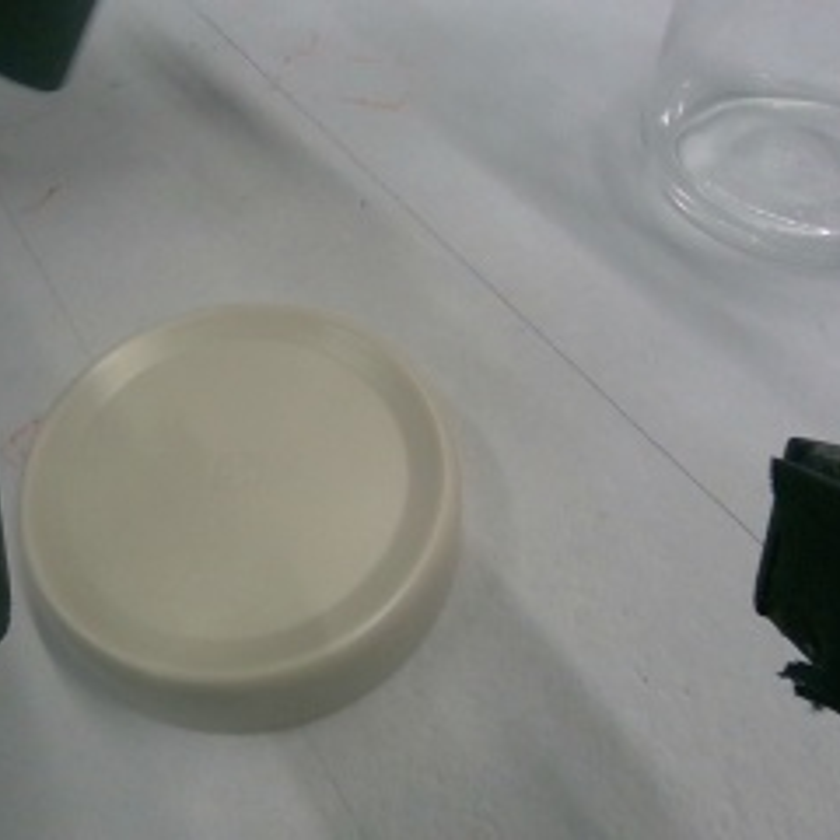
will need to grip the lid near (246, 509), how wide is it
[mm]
79 millimetres
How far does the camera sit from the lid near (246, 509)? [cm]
13.7 centimetres
